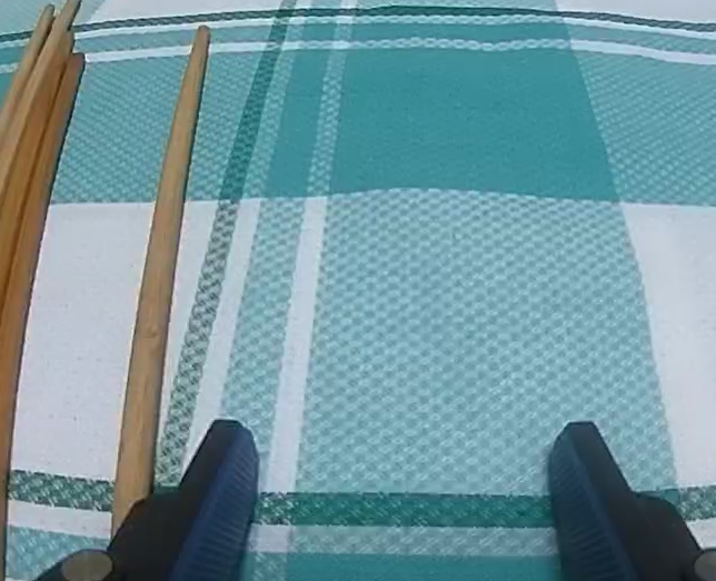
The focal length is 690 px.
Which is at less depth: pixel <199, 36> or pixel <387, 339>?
pixel <387, 339>
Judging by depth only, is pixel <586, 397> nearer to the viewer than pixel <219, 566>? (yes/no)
no
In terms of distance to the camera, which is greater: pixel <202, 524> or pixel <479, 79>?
pixel <479, 79>
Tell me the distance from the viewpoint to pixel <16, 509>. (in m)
0.120
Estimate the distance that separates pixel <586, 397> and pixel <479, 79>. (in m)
0.109
